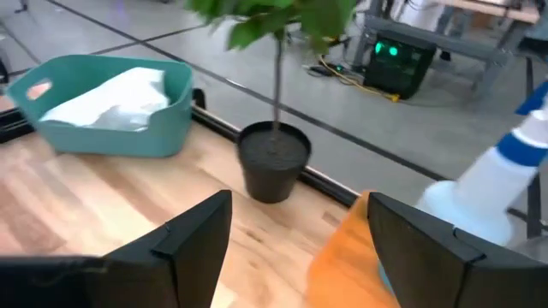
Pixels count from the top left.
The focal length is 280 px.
**Question:** Which way across the photo must the black pot @ column 271, row 172 be dragged so that it reaches the small labelled bottle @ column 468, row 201? Select right or left.
A: right
B: left
**Answer:** A

**Question:** Is the black pot @ column 271, row 172 too wide to be grasped by fingers that can open only to 250 millimetres?
A: Yes
B: No
**Answer:** B

**Question:** The black pot @ column 271, row 172 is the goal; which way does the small labelled bottle move relative to the camera: farther or closer?
A: farther
B: closer
**Answer:** A

